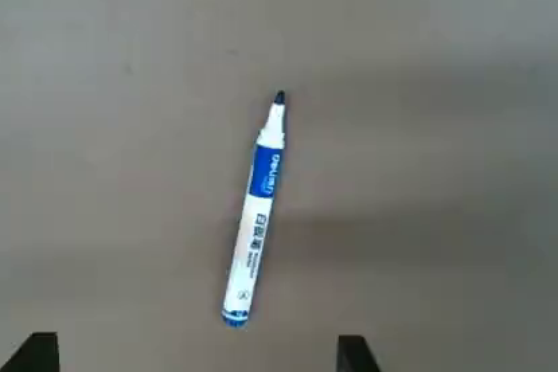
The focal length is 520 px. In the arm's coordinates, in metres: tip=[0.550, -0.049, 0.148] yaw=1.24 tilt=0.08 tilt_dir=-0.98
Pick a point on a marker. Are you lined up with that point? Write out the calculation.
Marker: pixel (272, 136)
Going straight down, the gripper lands at: (231, 217)
Error right in the picture ≈ 0.023 m
Error up in the picture ≈ 0.047 m
Picture right, in the arm's axes = (cos(yaw), sin(yaw)) = (cos(1.24), sin(1.24)) = (0.325, 0.946)
Picture up, in the arm's axes = (-sin(yaw), cos(yaw)) = (-0.946, 0.325)
Move = error right × picture right + error up × picture up = 0.023 × (0.325, 0.946) + 0.047 × (-0.946, 0.325) = (-0.037, 0.037) m
New position = tip + move = (0.550, -0.049) + (-0.037, 0.037) = (0.513, -0.012) m
Distance to move = √((-0.037)² + 0.037²) = 0.052 m
Lined up (within 0.02 m)? 0.052 ≥ 0.02, so no
